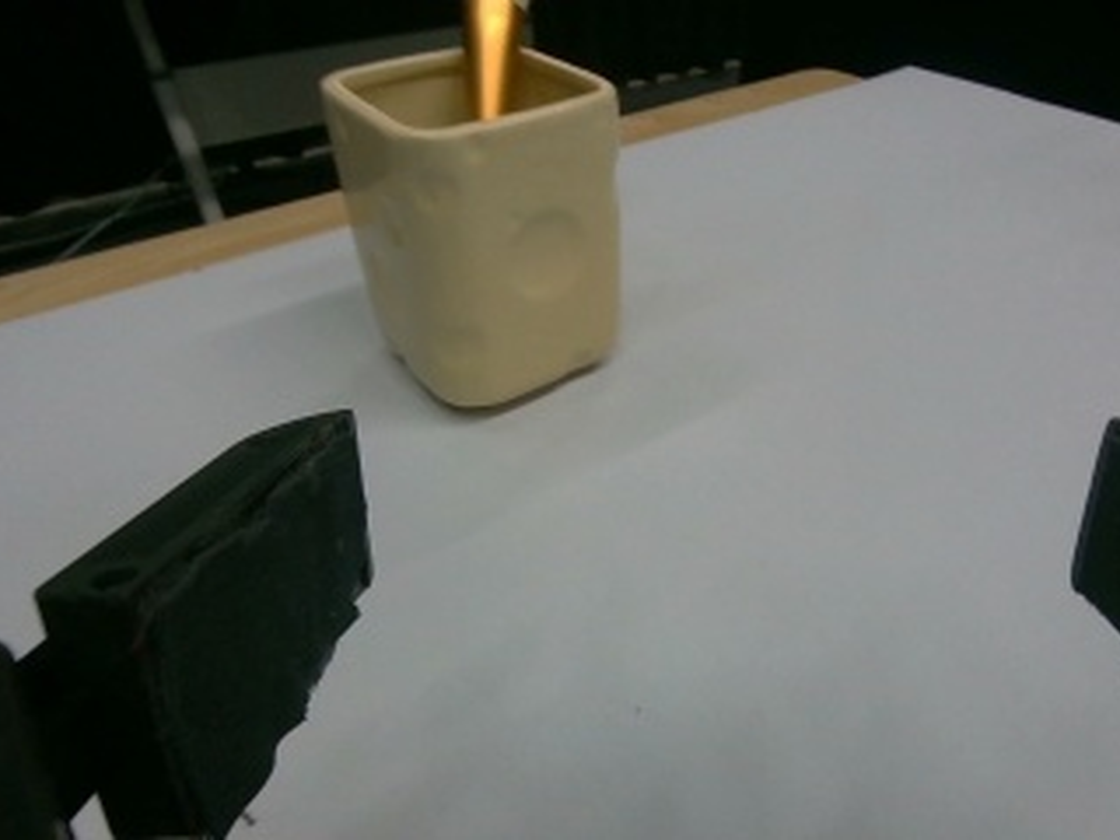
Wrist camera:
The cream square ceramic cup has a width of 3.8 in.
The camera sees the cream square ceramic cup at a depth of 9.4 in.
